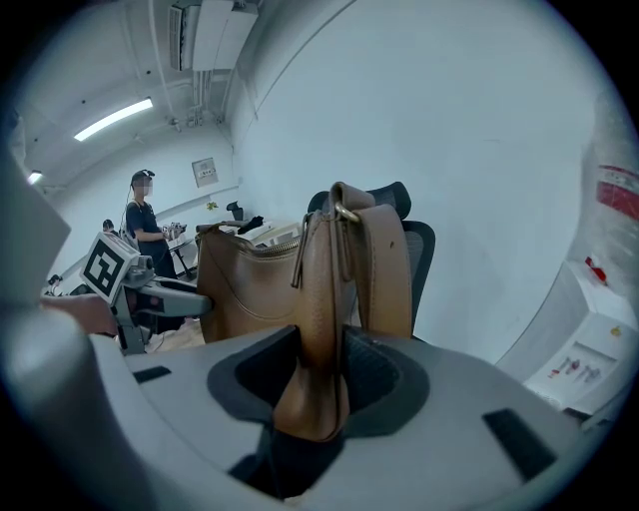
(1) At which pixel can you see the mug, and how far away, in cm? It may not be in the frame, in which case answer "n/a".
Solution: n/a
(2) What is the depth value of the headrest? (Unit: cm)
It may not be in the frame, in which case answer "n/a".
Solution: 43.2 centimeters
